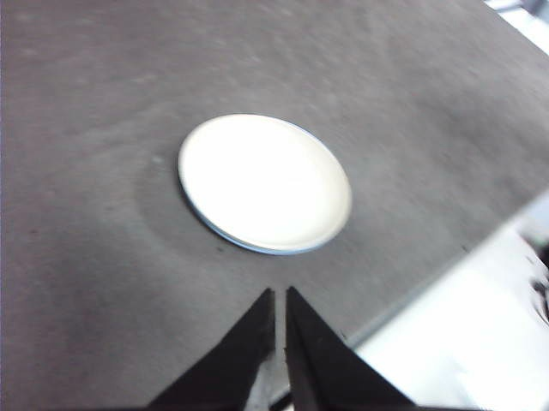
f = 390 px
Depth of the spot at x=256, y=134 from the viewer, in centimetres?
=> 51.3 centimetres
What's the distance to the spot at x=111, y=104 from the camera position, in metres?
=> 0.495 metres
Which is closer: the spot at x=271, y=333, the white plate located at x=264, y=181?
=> The spot at x=271, y=333
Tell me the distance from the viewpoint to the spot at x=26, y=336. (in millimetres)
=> 335 millimetres
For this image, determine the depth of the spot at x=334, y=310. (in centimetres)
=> 42.0 centimetres
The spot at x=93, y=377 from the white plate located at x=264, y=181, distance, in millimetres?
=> 270 millimetres
